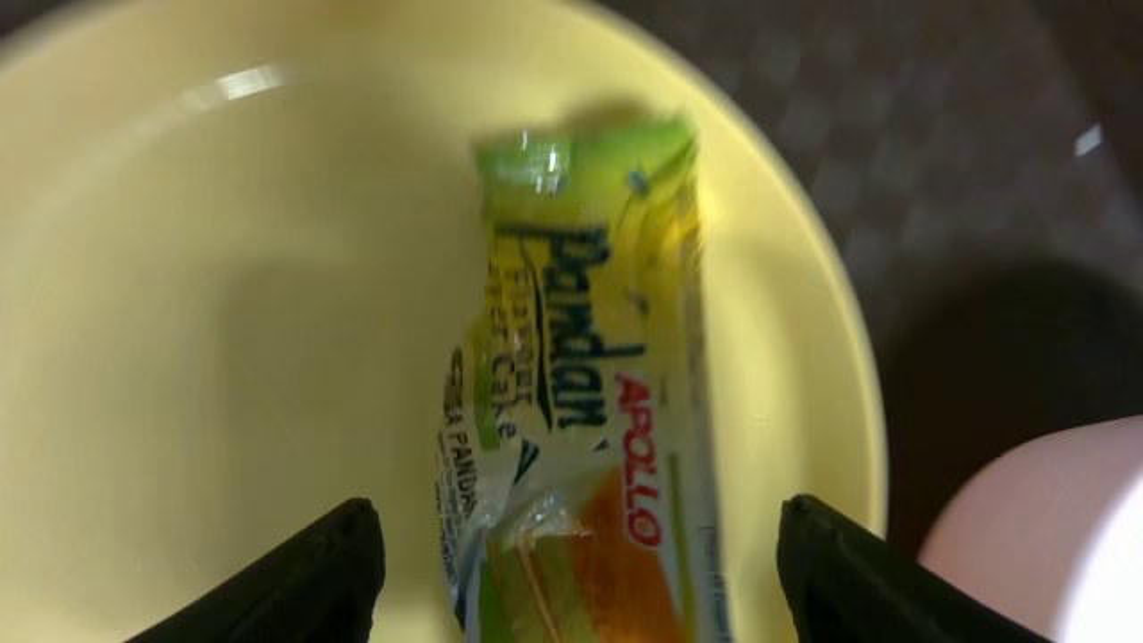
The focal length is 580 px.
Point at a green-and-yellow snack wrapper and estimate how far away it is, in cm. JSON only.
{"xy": [572, 429], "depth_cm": 11.0}
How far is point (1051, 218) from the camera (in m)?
0.146
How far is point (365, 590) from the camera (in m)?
0.088
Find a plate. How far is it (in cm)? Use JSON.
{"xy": [234, 322], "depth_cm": 11.8}
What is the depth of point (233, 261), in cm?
11.8
